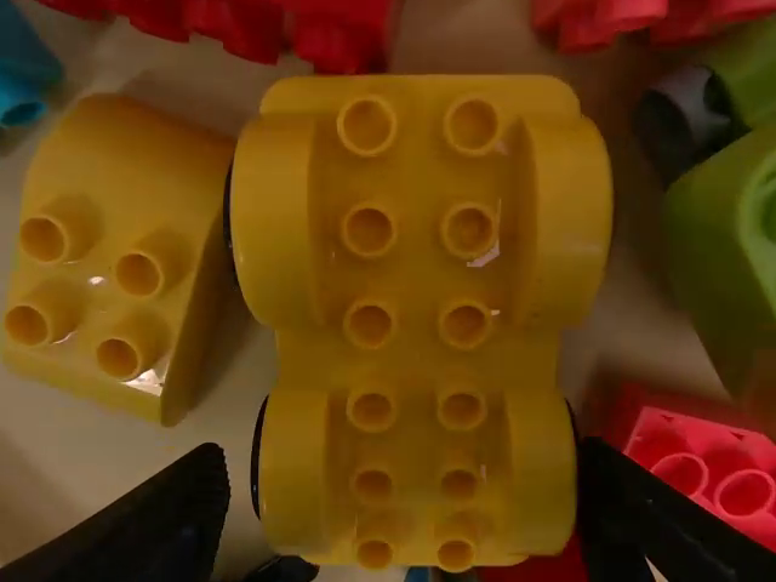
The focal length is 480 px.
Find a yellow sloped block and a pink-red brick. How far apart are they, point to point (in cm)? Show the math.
Yellow sloped block: pixel (103, 260), depth ~ 8.2 cm
Pink-red brick: pixel (709, 466), depth ~ 10.3 cm
Offset across the image ~ 12.7 cm
Depth offset = 10.3 - 8.2 = 2.1 cm
Distance = sqrt(offset across the image**2 + depth offset**2) = sqrt(12.7**2 + 2.1**2) = 12.9 cm
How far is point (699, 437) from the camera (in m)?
0.10
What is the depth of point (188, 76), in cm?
9.3
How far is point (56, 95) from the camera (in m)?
0.09
